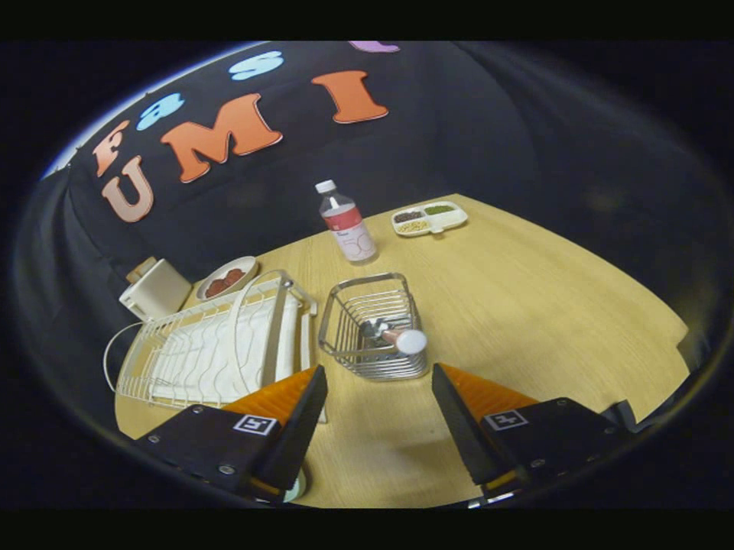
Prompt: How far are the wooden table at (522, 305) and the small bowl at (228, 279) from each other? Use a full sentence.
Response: The vector from the wooden table at (522, 305) to the small bowl at (228, 279) has a length of 627 mm.

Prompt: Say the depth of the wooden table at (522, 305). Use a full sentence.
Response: The camera sees the wooden table at (522, 305) at a depth of 271 mm.

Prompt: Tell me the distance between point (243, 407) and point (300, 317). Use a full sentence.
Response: Measured point to point, point (243, 407) and point (300, 317) are 292 mm apart.

